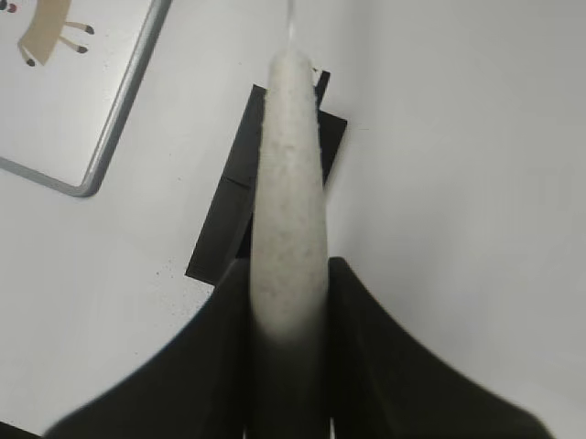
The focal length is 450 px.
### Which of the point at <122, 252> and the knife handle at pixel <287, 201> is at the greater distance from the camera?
That would be the point at <122, 252>.

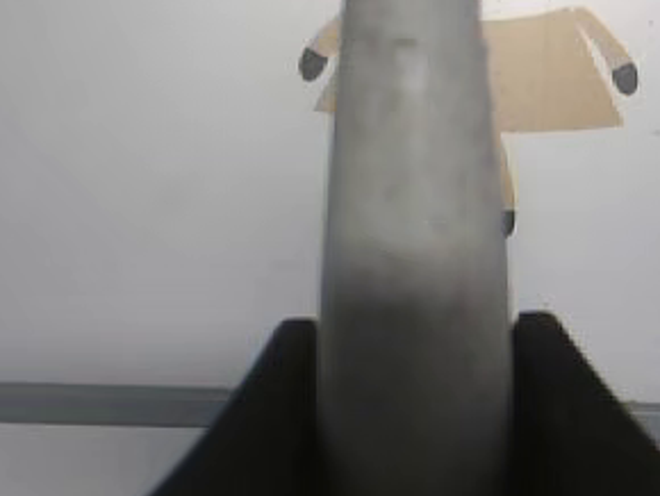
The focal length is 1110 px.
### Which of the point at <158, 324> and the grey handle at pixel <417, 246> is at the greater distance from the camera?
That would be the point at <158, 324>.

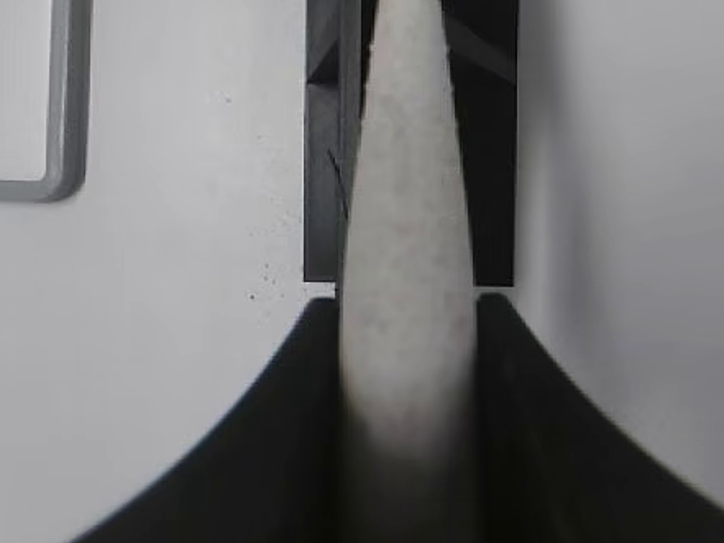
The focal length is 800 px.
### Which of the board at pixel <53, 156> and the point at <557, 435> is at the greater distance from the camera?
That would be the board at pixel <53, 156>.

